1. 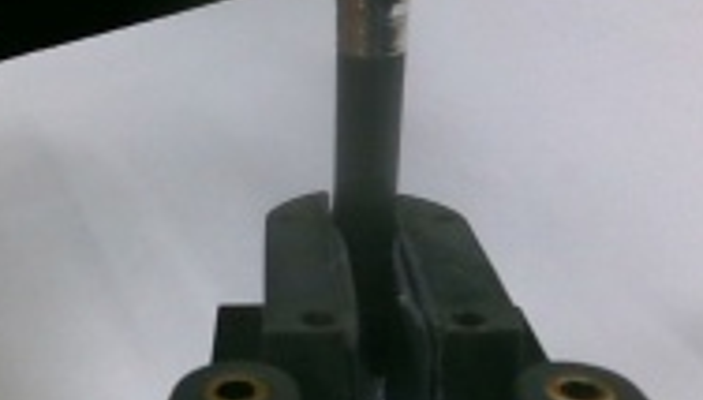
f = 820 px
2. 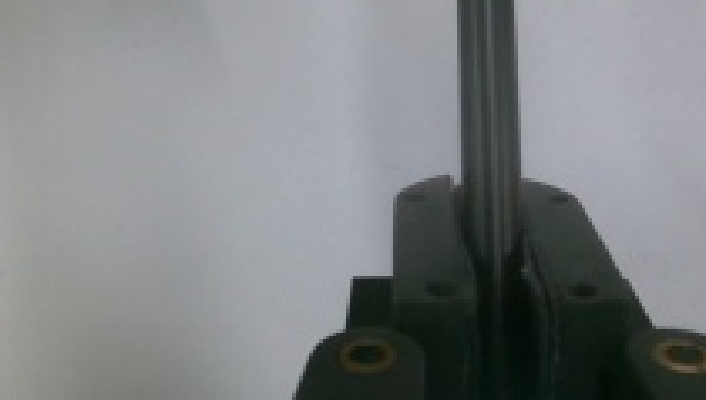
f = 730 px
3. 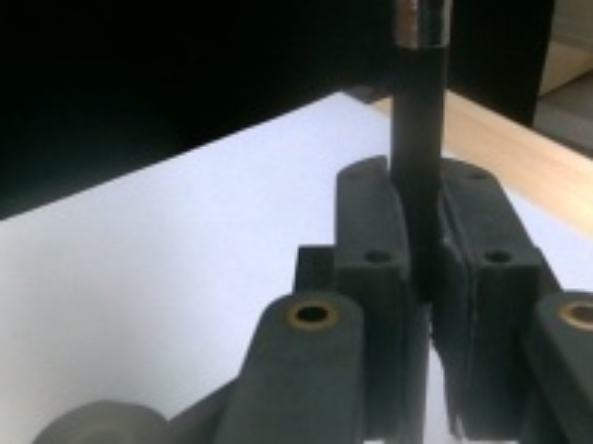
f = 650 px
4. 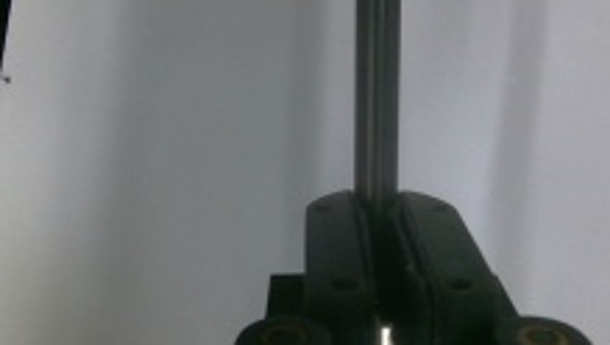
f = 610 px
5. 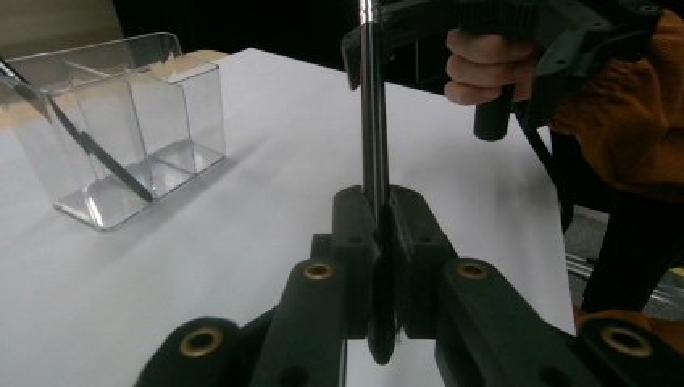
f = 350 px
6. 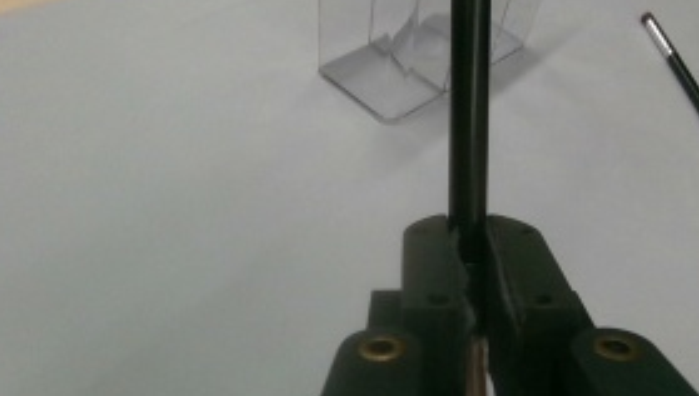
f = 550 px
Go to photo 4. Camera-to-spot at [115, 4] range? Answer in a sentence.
The camera is 17.0 centimeters from the spot at [115, 4].
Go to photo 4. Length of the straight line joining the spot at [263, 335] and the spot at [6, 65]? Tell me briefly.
Roughly 13.9 centimeters.
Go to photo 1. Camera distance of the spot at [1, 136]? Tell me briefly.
39.4 centimeters or so.
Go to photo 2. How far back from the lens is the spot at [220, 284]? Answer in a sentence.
The camera is 17.2 centimeters from the spot at [220, 284].
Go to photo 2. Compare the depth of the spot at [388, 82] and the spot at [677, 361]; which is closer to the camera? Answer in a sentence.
That would be the spot at [677, 361].
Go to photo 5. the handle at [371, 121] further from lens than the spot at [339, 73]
no
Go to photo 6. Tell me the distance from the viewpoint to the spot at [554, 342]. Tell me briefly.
Roughly 7.2 centimeters.
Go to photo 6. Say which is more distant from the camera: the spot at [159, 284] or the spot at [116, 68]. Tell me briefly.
the spot at [116, 68]
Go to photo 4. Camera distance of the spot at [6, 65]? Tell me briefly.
Looks like 17.3 centimeters.
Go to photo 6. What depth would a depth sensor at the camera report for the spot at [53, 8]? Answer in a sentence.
It's about 32.5 centimeters away.
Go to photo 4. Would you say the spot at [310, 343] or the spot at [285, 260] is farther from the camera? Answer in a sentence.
The spot at [285, 260] sits farther back.
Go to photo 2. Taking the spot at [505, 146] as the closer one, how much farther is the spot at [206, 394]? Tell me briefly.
Roughly 7.1 centimeters.
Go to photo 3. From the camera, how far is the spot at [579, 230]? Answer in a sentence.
It's about 41.7 centimeters away.
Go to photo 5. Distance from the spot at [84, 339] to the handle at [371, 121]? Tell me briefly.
Close to 19.1 centimeters.
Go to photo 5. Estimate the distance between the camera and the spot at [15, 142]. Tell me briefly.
Approximately 30.8 centimeters.
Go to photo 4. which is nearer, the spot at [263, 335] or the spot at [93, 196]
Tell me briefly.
Should be the spot at [263, 335].
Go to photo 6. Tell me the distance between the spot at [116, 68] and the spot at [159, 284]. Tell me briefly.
Roughly 13.4 centimeters in a straight line.
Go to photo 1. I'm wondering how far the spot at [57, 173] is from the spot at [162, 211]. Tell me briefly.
Close to 6.5 centimeters.
